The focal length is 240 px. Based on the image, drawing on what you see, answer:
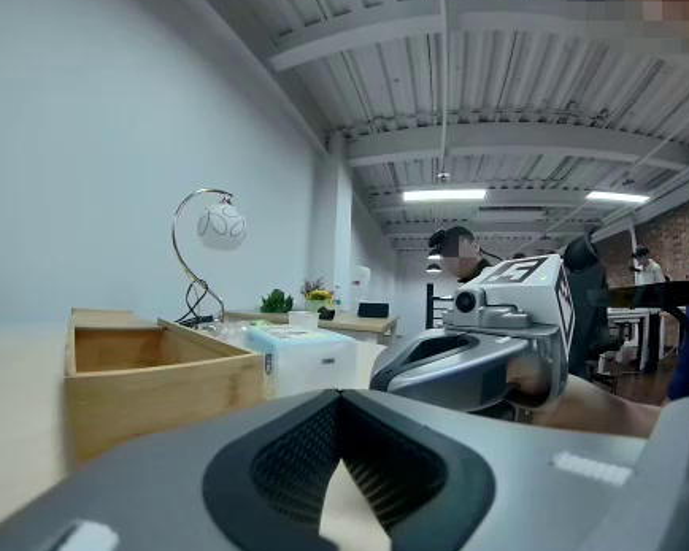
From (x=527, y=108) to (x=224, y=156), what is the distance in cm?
313.6

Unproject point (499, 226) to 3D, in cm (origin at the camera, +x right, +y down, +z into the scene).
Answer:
(327.6, -103.8, 455.7)

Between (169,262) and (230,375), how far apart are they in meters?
1.314

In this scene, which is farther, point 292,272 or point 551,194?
point 551,194

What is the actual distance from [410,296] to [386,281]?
60.8cm

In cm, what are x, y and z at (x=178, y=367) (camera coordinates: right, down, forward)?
(-9.0, 5.1, 11.0)

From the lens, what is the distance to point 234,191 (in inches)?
60.73

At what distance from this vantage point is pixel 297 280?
237.2 centimetres

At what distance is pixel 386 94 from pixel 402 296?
360.8 centimetres

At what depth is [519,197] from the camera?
145.63 inches

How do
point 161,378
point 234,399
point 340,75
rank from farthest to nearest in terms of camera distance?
point 340,75 → point 234,399 → point 161,378

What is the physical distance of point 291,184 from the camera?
2216 millimetres

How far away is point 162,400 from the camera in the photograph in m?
0.100

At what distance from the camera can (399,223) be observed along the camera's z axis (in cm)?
482.9

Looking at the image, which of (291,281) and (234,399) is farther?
(291,281)

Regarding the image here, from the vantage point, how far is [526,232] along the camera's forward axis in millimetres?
4392

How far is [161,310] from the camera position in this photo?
1.064 metres

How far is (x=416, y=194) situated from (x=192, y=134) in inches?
122.25

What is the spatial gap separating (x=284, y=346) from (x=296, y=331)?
0.050 m

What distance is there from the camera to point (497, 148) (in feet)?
7.798

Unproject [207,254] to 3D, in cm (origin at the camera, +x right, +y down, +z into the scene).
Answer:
(-84.1, -12.8, 133.8)

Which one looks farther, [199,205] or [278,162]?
[278,162]

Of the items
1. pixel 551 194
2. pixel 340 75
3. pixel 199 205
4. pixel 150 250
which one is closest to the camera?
pixel 150 250
